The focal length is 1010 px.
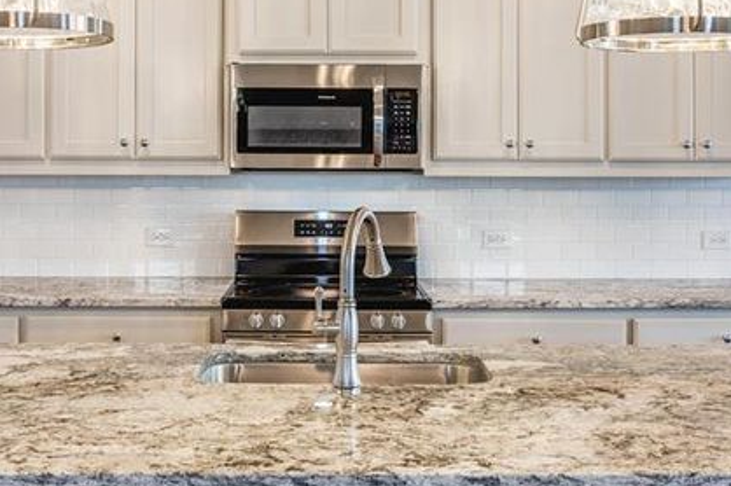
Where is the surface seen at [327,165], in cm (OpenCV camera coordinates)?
(-15, -31, 391)

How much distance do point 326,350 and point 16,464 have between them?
931mm

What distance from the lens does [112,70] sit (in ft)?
12.8

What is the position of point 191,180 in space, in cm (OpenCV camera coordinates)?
(-74, -27, 426)

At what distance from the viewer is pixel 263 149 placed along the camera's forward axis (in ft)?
12.8

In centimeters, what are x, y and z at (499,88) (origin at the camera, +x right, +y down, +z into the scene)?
(53, -62, 399)

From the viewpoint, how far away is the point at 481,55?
3.98m

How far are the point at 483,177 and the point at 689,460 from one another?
8.88 ft

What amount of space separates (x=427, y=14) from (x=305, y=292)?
1196 millimetres

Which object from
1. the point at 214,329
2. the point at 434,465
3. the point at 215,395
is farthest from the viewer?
the point at 214,329

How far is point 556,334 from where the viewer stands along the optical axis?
3791 millimetres

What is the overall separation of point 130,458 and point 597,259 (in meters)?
3.08

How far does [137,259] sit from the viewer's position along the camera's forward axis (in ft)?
14.0

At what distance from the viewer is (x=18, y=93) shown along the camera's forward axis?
12.8ft

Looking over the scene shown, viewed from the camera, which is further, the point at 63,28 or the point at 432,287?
the point at 432,287

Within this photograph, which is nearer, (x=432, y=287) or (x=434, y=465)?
(x=434, y=465)

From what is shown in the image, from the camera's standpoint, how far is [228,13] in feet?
12.7

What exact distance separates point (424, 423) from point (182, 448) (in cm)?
42

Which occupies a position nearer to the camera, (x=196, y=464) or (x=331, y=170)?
(x=196, y=464)

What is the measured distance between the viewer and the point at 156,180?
425cm

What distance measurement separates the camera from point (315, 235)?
4.19 metres

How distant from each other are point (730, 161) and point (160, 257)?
2.37 meters

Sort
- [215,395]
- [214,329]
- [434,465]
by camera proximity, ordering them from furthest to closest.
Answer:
[214,329] > [215,395] > [434,465]
